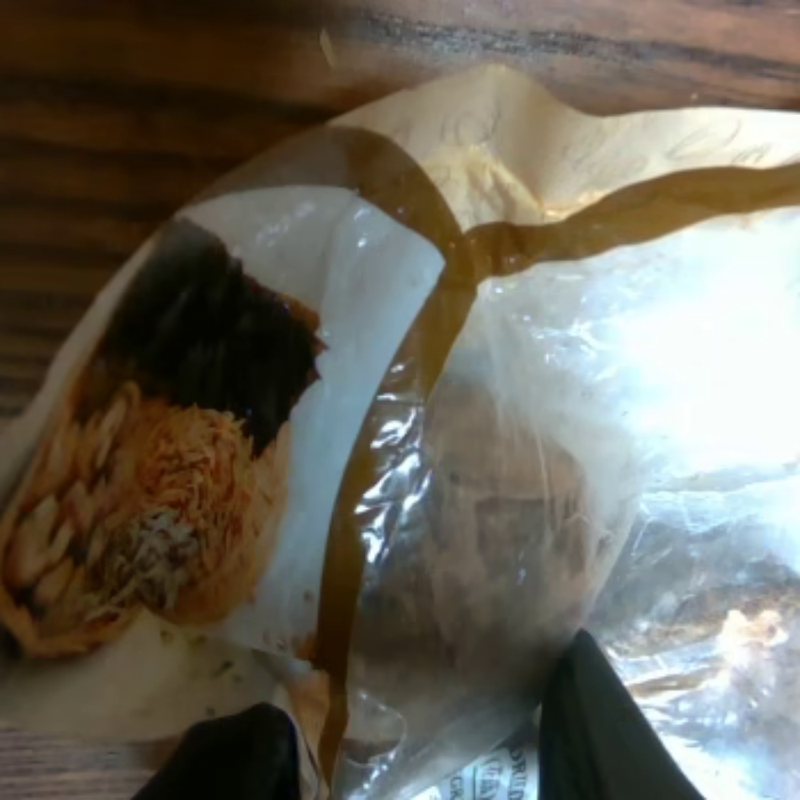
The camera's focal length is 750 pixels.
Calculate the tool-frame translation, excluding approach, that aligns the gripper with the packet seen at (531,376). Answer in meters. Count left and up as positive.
(-0.015, 0.039)
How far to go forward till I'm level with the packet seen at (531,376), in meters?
0.006
